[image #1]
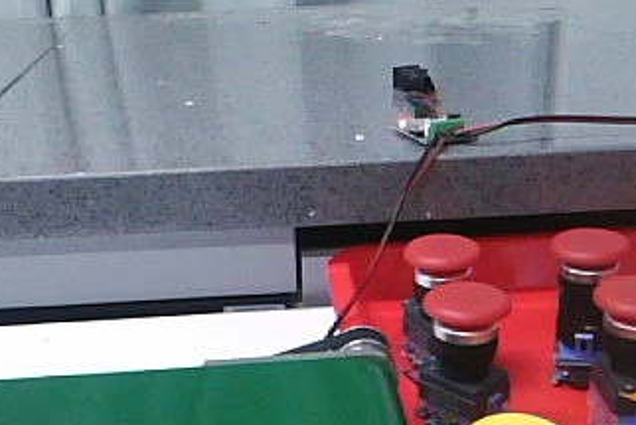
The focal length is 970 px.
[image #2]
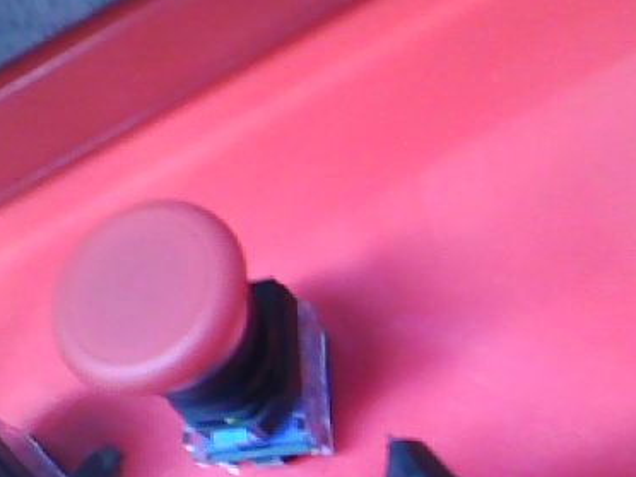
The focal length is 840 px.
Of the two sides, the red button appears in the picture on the left.
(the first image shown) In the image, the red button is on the right.
